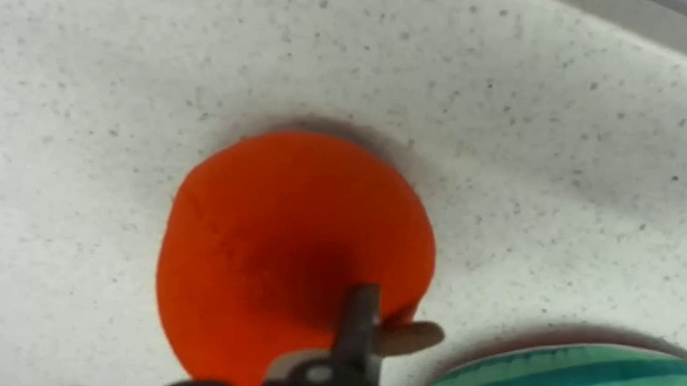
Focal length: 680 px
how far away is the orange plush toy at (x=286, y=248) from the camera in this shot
Approximately 7.0 inches.
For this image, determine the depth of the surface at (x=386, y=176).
Approximately 7.6 inches.
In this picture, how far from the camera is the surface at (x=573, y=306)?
Approximately 9.3 inches.
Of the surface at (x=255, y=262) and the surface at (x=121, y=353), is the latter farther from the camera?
Yes.
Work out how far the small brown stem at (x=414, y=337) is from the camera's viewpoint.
Approximately 7.2 inches.
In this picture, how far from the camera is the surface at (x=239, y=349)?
Approximately 7.1 inches.
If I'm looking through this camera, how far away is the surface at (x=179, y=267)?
Approximately 7.4 inches.
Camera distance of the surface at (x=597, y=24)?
Approximately 6.7 inches.
